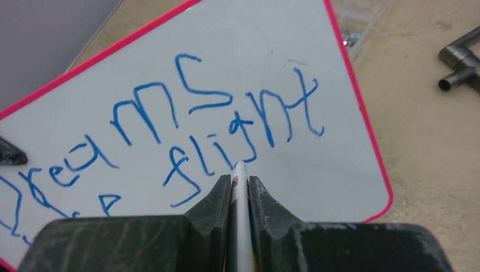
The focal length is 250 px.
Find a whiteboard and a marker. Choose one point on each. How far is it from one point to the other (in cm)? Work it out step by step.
Whiteboard: at (224, 88), depth: about 22.0 cm
Marker: at (239, 247), depth: about 8.2 cm
Difference across the image: about 8.4 cm
Depth difference = 22.0 - 8.2 = 13.8 cm
Total distance = sqrt(difference across the image^2 + depth difference^2) = sqrt(8.4^2 + 13.8^2) = 16.2 cm
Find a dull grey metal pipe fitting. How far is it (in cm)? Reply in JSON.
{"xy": [459, 58], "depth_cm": 32.9}
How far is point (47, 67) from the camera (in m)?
0.608
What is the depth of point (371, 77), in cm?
37.5
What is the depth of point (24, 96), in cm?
59.1
